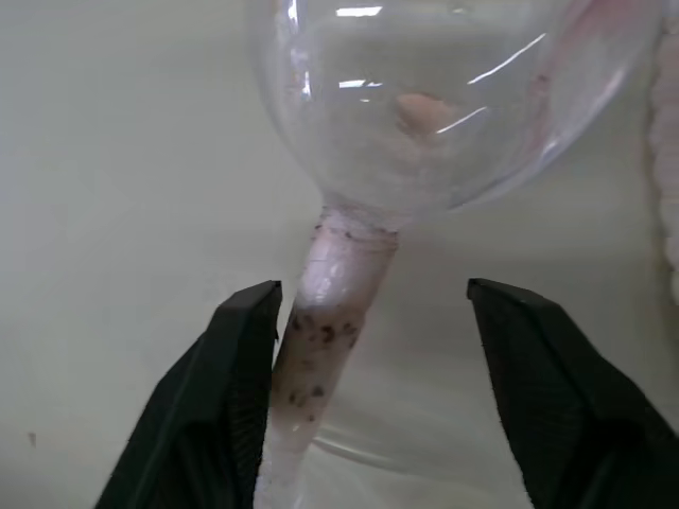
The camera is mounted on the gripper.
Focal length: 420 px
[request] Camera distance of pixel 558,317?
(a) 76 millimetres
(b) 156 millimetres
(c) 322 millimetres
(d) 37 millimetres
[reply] a
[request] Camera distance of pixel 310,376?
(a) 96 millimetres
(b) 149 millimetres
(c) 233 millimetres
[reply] a
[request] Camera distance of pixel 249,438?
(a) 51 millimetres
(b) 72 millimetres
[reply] b
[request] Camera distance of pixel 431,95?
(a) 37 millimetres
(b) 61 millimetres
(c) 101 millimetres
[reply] c
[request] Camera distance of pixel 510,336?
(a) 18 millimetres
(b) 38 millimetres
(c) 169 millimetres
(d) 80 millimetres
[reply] d
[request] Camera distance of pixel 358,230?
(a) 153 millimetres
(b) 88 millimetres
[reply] b
